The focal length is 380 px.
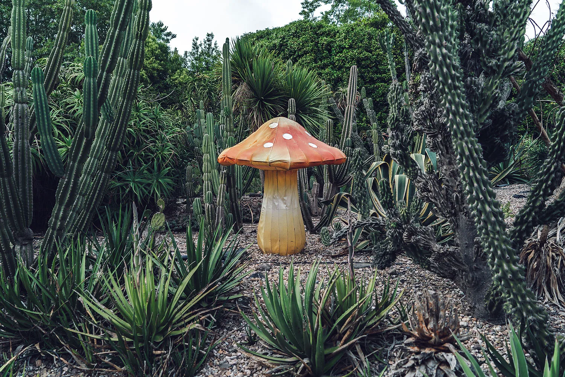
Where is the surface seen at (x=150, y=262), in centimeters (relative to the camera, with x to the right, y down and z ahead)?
(-85, 48, 244)

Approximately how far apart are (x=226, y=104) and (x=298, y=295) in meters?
2.97

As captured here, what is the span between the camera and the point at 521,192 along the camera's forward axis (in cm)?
707

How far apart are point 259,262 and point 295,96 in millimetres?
4299

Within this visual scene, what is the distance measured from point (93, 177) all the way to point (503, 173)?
3677mm

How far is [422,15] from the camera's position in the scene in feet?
6.11

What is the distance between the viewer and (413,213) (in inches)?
109

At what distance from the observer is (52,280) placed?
2.49m

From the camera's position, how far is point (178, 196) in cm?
668

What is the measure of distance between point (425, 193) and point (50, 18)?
20.2 meters

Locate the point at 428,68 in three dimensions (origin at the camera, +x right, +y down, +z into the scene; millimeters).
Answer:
(853, -701, 2207)

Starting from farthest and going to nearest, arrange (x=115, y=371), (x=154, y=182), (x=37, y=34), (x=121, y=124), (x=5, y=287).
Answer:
(x=37, y=34), (x=154, y=182), (x=121, y=124), (x=5, y=287), (x=115, y=371)

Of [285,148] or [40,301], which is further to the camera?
[285,148]

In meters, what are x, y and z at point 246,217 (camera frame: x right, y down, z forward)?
(-0.58, 0.46, 6.07)

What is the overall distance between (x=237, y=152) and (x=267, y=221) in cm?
78

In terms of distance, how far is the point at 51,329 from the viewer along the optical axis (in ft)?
7.84

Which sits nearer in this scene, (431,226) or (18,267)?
(18,267)

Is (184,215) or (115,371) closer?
(115,371)

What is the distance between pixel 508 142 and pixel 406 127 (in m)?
0.68

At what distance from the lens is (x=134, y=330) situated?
1999 mm

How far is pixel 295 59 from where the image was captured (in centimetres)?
1294

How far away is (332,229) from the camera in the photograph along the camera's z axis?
5.02 m

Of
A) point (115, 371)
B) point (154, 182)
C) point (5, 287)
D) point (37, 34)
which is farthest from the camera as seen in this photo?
point (37, 34)
